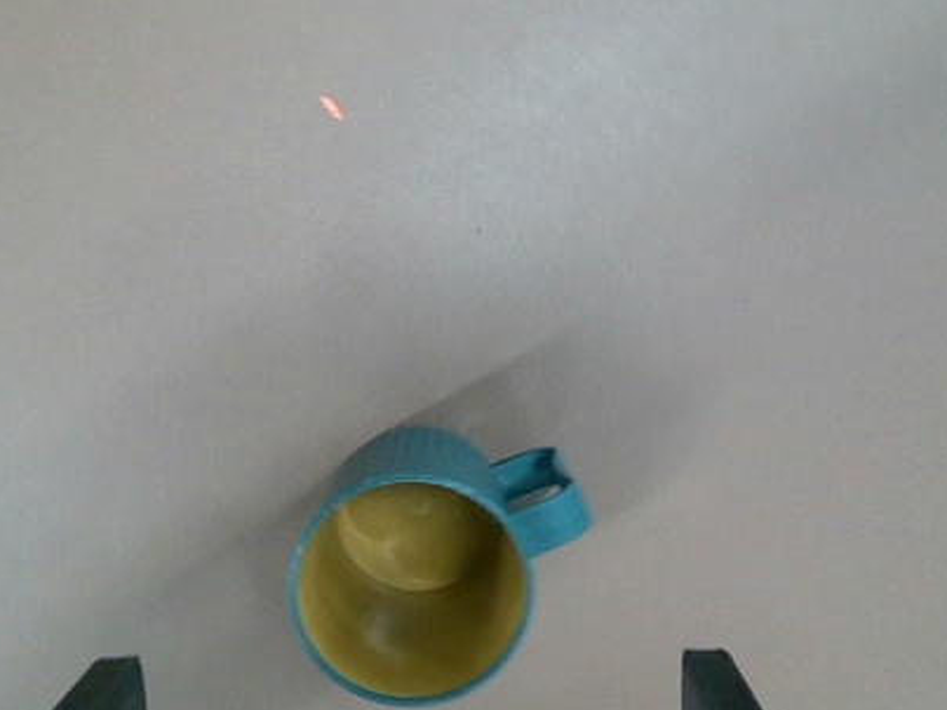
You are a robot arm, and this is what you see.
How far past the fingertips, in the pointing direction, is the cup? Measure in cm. approximately 22.3 centimetres
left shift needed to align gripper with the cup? yes
